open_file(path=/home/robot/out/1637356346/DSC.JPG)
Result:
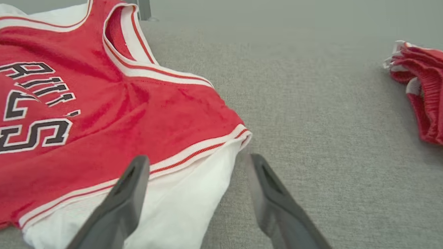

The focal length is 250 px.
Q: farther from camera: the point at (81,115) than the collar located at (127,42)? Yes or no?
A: No.
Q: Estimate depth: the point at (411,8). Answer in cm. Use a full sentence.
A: Measured from the camera, the point at (411,8) is 71.3 centimeters away.
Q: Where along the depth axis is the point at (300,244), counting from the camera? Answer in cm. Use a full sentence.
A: Relative to the camera, the point at (300,244) sits at a depth of 6.8 centimeters.
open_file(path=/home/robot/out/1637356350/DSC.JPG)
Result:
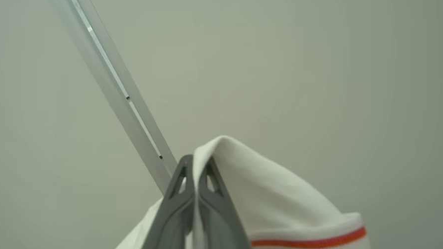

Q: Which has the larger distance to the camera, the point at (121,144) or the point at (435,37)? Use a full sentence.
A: Of the point at (121,144) and the point at (435,37), the camera is farther from the point at (121,144).
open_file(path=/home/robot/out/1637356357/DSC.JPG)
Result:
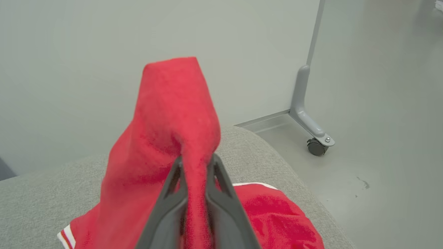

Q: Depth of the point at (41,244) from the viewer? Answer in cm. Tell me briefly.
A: The point at (41,244) sits 23.6 centimeters from the camera.
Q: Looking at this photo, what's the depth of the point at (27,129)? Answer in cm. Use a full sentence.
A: The point at (27,129) lies at roughly 56.8 centimeters from the camera.
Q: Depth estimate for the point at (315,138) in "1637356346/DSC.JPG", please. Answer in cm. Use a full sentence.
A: Relative to the camera, the point at (315,138) in "1637356346/DSC.JPG" sits at a depth of 22.7 centimeters.
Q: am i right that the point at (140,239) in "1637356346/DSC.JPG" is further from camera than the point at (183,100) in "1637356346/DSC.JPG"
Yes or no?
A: No.
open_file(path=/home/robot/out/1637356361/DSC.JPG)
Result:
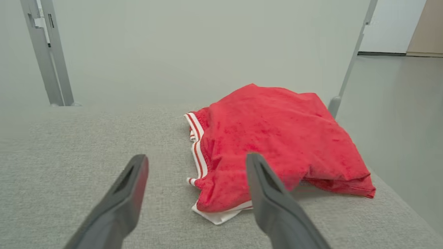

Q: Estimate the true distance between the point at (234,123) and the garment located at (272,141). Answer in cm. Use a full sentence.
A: The point at (234,123) and the garment located at (272,141) are 5.7 centimeters apart.
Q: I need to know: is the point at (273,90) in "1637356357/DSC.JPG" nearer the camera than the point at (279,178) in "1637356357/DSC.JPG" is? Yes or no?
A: No.
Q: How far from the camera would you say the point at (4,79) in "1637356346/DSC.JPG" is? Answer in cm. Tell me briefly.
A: The point at (4,79) in "1637356346/DSC.JPG" sits 18.9 centimeters from the camera.
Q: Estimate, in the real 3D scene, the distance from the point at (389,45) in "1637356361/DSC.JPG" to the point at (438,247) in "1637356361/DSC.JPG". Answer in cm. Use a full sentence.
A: The segment joining the point at (389,45) in "1637356361/DSC.JPG" and the point at (438,247) in "1637356361/DSC.JPG" has a length of 361.4 centimeters.
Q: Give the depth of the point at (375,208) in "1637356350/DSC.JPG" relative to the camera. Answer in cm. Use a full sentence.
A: Seen from the camera, the point at (375,208) in "1637356350/DSC.JPG" lies at a depth of 54.4 centimeters.
